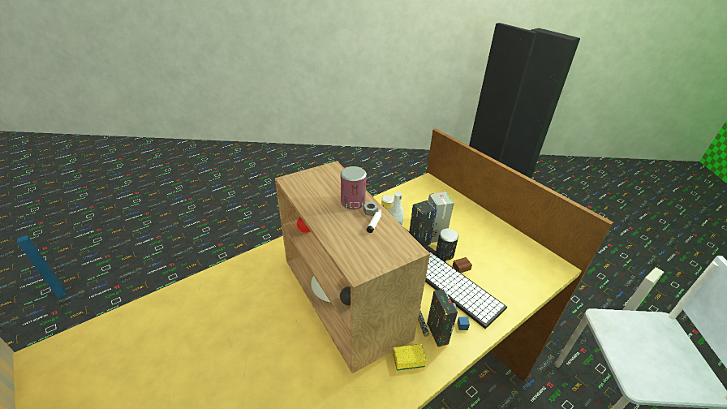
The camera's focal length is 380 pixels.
Measure the box located at (441, 317) to the nut located at (370, 208), straight line.
Measured point to point, the box located at (441, 317) and the nut located at (370, 208) are 39.5 cm apart.

distance camera the box located at (441, 317)
The scene depth at the box located at (441, 317) is 115.8 cm.

between the nut located at (370, 208) and the keyboard located at (463, 292) which is further from camera
Comparing the keyboard located at (463, 292) and the nut located at (370, 208), the more distant object is the keyboard.

At what distance from the camera does the block located at (462, 264) appear?
The camera's distance to the block located at (462, 264) comes out to 147.2 cm.

Tell me the distance between the camera and the point at (445, 264).
The distance between the lens and the point at (445, 264) is 148.9 cm.

Tell me if the point at (415, 299) is farther away than the point at (434, 235). (Y/N)
N.

